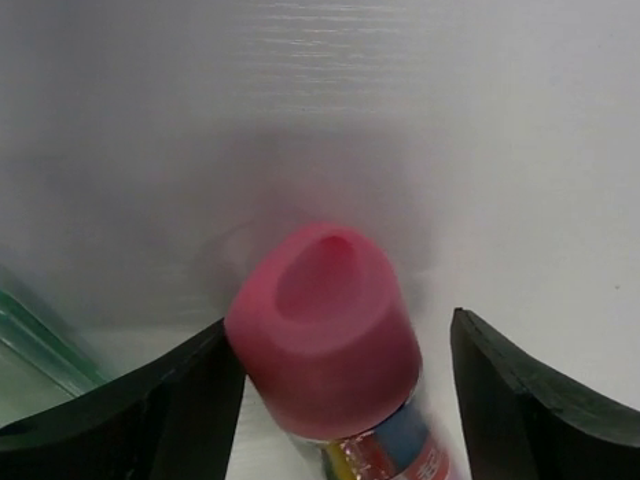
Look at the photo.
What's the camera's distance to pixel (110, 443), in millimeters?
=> 71 millimetres
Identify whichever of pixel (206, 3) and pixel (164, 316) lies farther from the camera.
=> pixel (164, 316)
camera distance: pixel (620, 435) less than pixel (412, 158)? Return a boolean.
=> true
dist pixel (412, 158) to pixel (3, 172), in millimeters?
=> 95 millimetres
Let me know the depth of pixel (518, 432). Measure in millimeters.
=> 78 millimetres
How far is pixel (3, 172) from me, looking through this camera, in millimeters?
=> 122 millimetres
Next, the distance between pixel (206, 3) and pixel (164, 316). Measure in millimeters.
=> 81 millimetres
